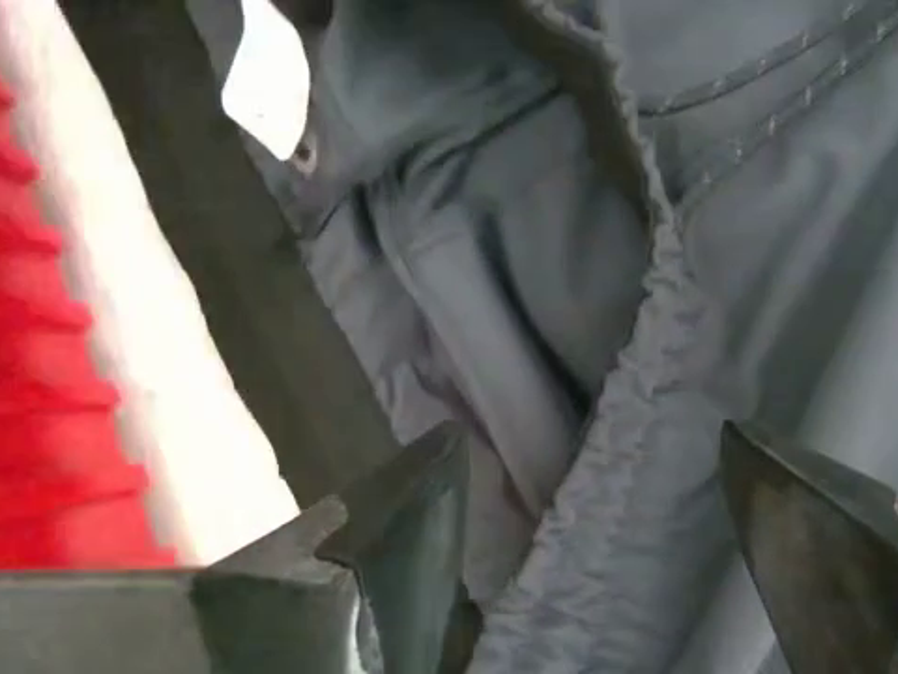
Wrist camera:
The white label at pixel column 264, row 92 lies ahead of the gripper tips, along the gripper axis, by 0.135 meters.
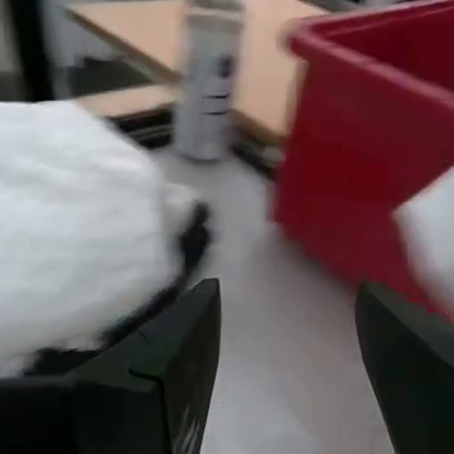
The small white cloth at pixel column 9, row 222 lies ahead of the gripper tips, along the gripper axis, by 0.144 meters.
